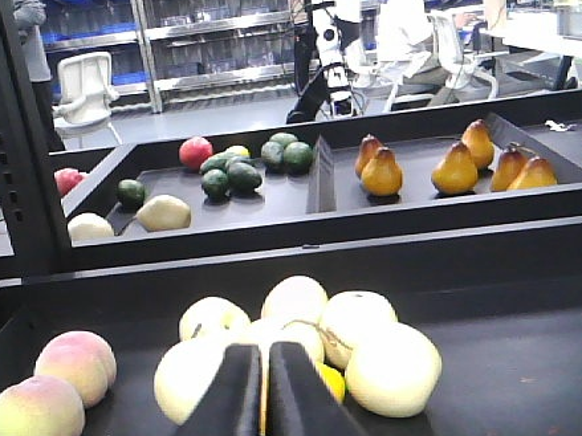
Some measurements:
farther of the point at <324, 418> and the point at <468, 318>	The point at <468, 318>
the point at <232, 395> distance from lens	9.4 centimetres
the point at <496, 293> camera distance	79.2 centimetres
